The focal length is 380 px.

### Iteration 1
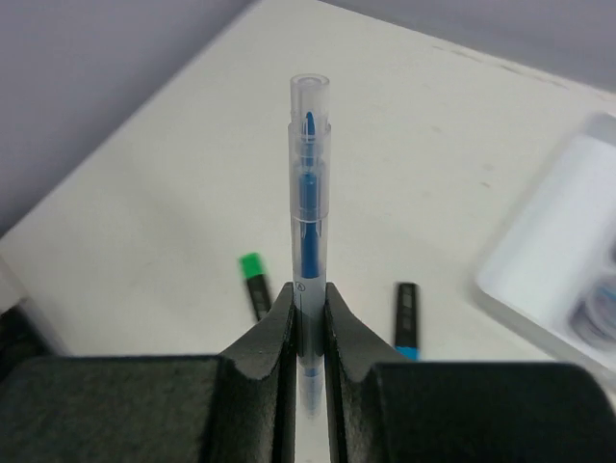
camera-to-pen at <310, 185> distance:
9.9 centimetres.
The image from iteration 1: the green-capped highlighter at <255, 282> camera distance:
45.9 centimetres.

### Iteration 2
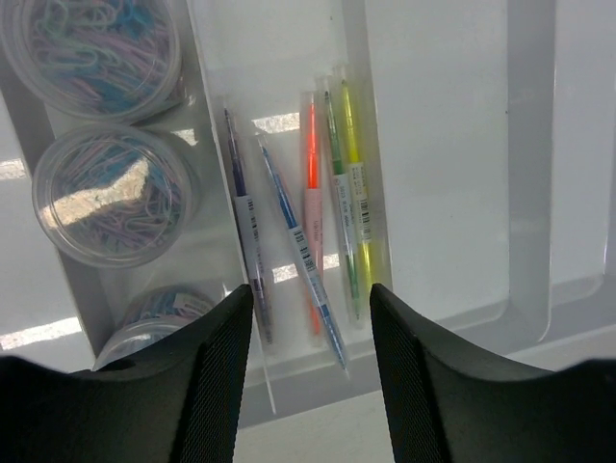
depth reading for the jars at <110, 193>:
15.6 centimetres.
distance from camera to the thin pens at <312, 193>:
22.0 centimetres.
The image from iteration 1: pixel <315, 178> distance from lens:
9.9 centimetres.
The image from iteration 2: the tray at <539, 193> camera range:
23.8 centimetres.
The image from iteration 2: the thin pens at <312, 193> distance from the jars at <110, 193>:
10.6 centimetres.
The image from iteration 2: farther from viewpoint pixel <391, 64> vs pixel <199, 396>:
Pixel <391, 64>.
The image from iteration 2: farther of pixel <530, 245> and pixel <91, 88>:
Pixel <530, 245>.
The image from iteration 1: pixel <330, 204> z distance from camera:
50.4 centimetres.
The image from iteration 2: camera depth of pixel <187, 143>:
20.0 centimetres.
